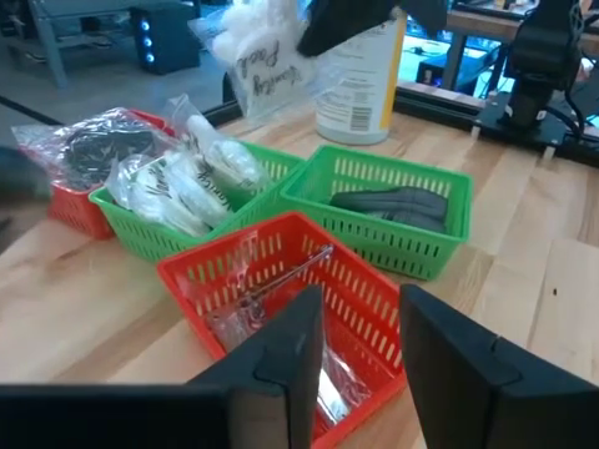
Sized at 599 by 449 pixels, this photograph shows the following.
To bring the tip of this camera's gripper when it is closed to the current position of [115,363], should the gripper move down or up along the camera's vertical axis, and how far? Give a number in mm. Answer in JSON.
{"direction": "down", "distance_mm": 69}

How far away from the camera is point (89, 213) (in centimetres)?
34.4

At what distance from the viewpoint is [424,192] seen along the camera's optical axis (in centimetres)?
36.5

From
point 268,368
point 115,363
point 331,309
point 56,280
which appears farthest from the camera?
point 56,280

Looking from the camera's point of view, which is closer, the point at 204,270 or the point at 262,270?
the point at 204,270

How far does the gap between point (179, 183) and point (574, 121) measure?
1.860 feet

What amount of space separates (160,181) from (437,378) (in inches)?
11.28

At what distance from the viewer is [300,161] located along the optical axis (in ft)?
1.254

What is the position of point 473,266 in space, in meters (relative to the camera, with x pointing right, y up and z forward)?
(0.158, -0.038, 0.354)

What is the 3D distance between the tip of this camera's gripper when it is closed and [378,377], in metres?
0.171

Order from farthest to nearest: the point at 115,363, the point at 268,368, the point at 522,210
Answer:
1. the point at 522,210
2. the point at 115,363
3. the point at 268,368

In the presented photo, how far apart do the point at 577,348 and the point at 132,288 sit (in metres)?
0.338

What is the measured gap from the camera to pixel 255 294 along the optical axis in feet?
0.997

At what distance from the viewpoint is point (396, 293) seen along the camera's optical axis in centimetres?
24.6

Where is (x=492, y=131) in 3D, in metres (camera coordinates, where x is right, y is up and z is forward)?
(0.288, 0.139, 0.583)

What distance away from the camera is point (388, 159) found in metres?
0.396

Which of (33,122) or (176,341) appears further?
(33,122)

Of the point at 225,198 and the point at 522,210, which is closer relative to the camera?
the point at 225,198

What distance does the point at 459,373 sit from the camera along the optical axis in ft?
0.218

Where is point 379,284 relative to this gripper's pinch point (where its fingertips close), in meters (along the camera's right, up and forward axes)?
(0.033, -0.019, 0.147)

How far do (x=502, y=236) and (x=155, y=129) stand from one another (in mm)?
376

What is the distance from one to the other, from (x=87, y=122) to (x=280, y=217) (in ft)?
0.810

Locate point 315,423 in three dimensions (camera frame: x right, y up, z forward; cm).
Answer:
(0.9, -11.4, 22.9)

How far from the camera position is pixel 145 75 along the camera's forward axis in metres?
3.525

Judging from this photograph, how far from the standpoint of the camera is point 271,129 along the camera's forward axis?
586 millimetres

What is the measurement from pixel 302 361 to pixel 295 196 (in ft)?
0.951

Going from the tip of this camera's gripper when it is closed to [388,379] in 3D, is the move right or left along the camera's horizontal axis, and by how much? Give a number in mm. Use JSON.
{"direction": "right", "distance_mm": 39}
